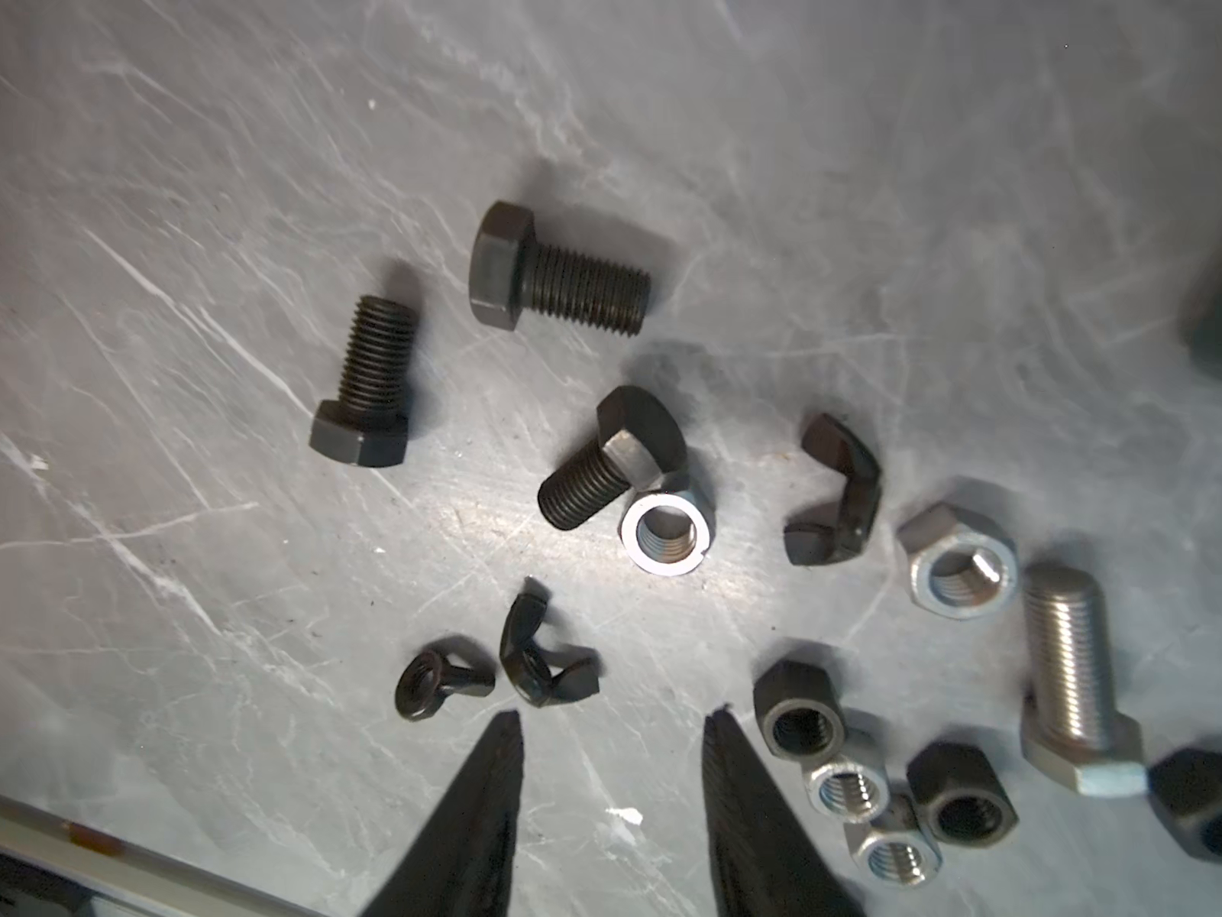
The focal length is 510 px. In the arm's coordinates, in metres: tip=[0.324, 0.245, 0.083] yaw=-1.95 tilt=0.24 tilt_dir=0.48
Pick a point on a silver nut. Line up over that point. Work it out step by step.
Silver nut: pixel (957, 549)
Spot straight below the gripper: (652, 585)
Offset right in the picture: about 0.080 m
Offset up in the picture: about 0.013 m
Picture right, in the arm's axes = (cos(yaw), sin(yaw)) = (cos(-1.95), sin(-1.95)) = (-0.370, -0.929)
Picture up, in the arm's axes = (-sin(yaw), cos(yaw)) = (0.929, -0.370)
Move = offset right * picture right + offset up * picture up = 0.080 * (-0.370, -0.929) + 0.013 * (0.929, -0.370) = (-0.018, -0.079) m
Goal = tip + move = (0.324, 0.245) + (-0.018, -0.079) = (0.306, 0.166) m
Distance to move = sqrt((-0.018)^2 + (-0.079)^2) = 0.081 m
Lined up before the move (within 0.02 m)? 0.081 >= 0.02, so no
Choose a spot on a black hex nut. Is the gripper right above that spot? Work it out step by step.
Black hex nut: pixel (957, 791)
Spot straight below the gripper: (652, 585)
Offset right in the picture: about 0.089 m
Offset up in the picture: about -0.052 m
Picture right, in the arm's axes = (cos(yaw), sin(yaw)) = (cos(-1.95), sin(-1.95)) = (-0.370, -0.929)
Picture up, in the arm's axes = (-sin(yaw), cos(yaw)) = (0.929, -0.370)
Move = offset right * picture right + offset up * picture up = 0.089 * (-0.370, -0.929) + (-0.052) * (0.929, -0.370) = (-0.081, -0.063) m
Goal = tip + move = (0.324, 0.245) + (-0.081, -0.063) = (0.243, 0.182) m
Distance to move = sqrt((-0.081)^2 + (-0.063)^2) = 0.103 m
Lined up (within 0.02 m)? 0.103 >= 0.02, so no
